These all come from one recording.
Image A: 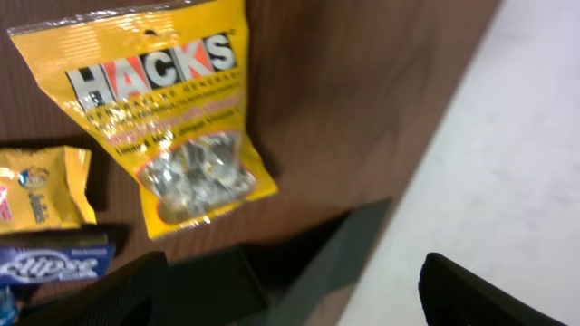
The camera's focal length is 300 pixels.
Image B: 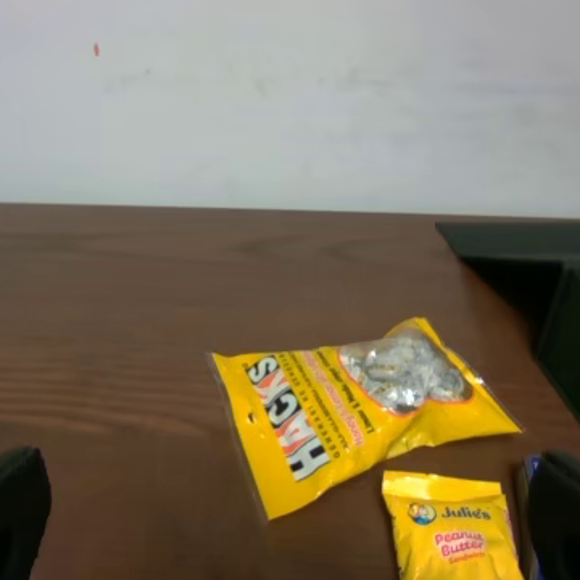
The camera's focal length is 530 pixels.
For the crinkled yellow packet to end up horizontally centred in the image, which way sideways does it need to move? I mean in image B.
Left.

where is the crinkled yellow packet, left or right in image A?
Left.

